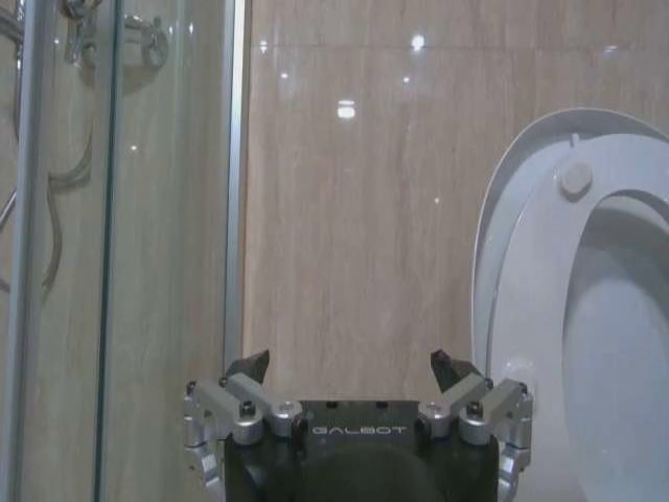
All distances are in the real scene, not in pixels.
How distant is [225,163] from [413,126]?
407 mm

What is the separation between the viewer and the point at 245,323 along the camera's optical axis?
2.338 ft

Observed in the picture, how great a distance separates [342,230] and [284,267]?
133 millimetres

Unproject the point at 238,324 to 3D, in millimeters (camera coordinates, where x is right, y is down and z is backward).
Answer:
(-199, 108, -708)

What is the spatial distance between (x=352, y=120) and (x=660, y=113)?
63.5cm

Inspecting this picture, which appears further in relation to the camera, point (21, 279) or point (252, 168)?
point (252, 168)

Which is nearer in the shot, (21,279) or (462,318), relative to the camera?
(21,279)

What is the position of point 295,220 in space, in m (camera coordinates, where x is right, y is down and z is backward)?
(-0.084, -0.056, -0.725)

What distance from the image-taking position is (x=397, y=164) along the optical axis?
2.356 ft

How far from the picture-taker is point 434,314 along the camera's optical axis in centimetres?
67.8

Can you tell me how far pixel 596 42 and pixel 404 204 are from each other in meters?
0.49

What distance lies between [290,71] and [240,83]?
0.362 ft

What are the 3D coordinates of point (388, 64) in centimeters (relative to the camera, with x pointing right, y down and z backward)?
(11.9, -31.5, -74.6)

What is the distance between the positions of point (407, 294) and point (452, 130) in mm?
279

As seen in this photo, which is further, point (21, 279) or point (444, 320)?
point (444, 320)

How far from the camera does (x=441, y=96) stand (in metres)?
0.73

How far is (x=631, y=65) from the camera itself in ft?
2.31

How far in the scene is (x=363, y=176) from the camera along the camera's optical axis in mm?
722

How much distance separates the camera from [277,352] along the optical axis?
0.70 m

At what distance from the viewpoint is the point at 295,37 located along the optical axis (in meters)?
0.78

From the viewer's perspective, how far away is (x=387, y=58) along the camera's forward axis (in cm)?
74.8
